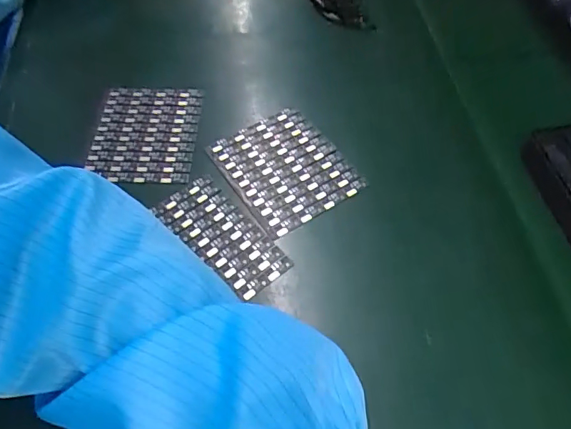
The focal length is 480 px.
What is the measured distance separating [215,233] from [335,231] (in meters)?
0.083

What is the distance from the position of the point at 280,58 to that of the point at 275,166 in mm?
146

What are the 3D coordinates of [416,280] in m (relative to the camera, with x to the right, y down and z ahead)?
(0.083, 0.042, 0.303)

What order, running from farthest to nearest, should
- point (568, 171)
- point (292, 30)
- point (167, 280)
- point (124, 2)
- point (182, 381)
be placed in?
point (124, 2) → point (292, 30) → point (568, 171) → point (167, 280) → point (182, 381)

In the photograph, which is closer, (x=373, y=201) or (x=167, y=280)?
(x=167, y=280)

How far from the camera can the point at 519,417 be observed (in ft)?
0.863

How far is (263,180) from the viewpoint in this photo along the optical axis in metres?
0.354

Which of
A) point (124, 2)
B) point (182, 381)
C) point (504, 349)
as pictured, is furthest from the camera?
point (124, 2)

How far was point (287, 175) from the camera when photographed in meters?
0.357

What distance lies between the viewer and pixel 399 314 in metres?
0.296

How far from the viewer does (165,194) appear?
1.148 ft

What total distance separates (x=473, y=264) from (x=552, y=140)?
0.121m

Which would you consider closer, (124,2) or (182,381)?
(182,381)

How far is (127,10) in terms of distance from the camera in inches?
24.16

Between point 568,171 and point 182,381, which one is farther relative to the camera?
point 568,171

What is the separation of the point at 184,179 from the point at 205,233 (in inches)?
2.02

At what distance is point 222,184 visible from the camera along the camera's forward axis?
35.2 cm

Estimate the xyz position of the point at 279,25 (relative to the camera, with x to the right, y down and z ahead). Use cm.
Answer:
(-0.6, -18.7, 47.3)

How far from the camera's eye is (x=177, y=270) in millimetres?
239

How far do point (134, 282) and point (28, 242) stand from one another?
60mm

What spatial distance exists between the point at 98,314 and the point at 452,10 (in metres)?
0.671

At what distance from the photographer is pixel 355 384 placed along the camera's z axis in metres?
0.232

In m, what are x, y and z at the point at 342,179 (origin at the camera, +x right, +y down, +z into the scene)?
(0.042, -0.026, 0.354)
